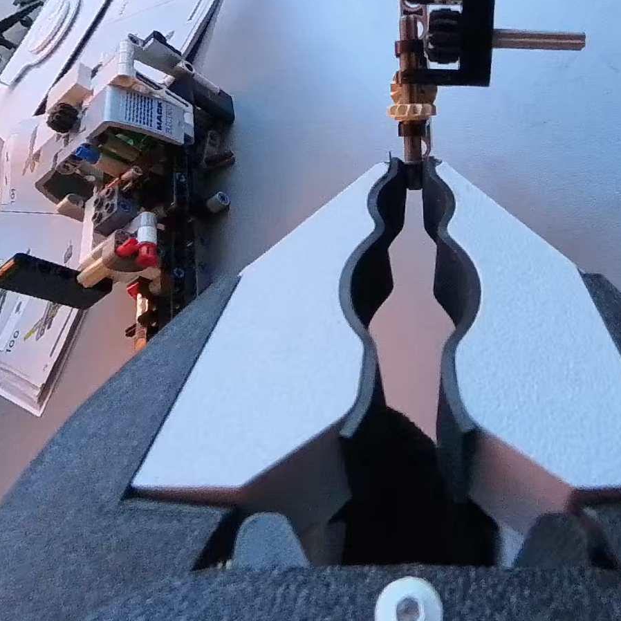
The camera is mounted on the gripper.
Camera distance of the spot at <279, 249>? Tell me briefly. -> Roughly 10.6 centimetres.
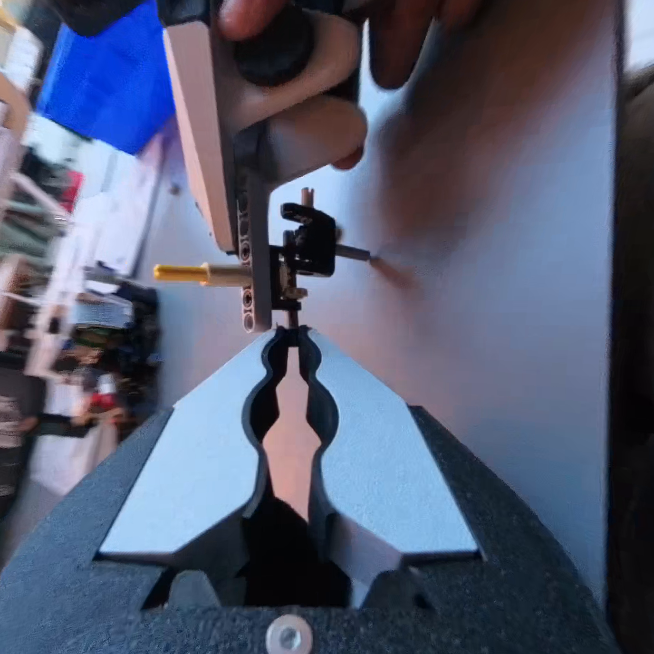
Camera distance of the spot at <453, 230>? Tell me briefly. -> Roughly 15.5 centimetres.
